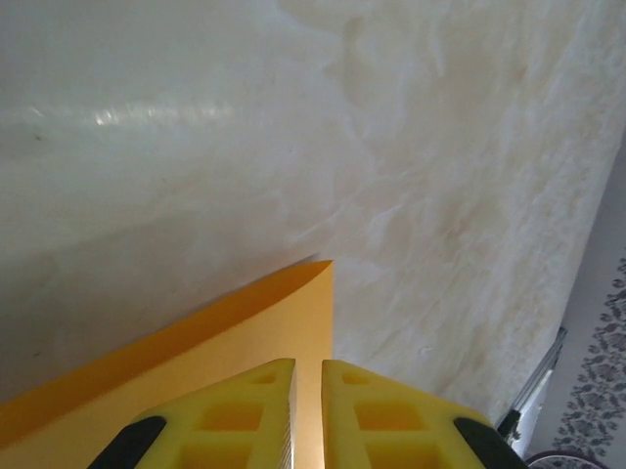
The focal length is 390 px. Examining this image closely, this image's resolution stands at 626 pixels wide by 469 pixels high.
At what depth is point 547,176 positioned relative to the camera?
281mm

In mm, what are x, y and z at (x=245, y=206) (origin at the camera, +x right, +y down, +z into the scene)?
(-15, -8, 97)

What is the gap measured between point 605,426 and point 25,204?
830 millimetres

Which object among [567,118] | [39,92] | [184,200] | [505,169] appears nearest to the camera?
[39,92]

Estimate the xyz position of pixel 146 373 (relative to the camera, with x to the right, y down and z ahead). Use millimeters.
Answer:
(-35, 30, 84)

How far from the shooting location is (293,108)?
0.323ft

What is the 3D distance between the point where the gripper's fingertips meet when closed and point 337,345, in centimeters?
5.5

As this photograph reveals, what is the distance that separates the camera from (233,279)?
101 mm

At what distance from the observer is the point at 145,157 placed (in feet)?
0.249

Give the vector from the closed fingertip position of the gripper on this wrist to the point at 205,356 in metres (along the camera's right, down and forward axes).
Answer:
(-0.026, -0.005, 0.001)

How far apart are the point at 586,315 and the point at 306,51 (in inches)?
26.83

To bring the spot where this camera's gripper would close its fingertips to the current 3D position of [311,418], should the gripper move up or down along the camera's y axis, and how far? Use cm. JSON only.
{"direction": "down", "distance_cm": 3.3}

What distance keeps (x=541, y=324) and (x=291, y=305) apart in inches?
17.50

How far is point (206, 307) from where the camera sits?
0.098 m

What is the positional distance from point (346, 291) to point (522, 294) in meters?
0.267

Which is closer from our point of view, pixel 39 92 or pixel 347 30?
pixel 39 92

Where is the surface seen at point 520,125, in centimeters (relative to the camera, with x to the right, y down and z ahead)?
(12.0, -6.3, 21.4)

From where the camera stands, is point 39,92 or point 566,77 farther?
point 566,77

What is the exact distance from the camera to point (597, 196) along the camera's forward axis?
0.466 meters

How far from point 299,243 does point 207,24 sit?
61 mm

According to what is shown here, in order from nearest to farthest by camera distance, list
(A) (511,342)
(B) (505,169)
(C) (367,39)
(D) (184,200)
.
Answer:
(D) (184,200)
(C) (367,39)
(B) (505,169)
(A) (511,342)

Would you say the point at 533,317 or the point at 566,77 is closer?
the point at 566,77

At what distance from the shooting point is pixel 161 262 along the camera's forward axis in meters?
0.085

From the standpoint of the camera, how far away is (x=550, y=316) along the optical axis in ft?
1.554

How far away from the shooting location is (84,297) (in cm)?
7.6

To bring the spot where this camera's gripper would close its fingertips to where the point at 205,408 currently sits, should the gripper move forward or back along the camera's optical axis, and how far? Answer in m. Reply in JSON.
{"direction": "back", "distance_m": 0.024}

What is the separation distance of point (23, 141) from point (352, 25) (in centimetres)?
8.3
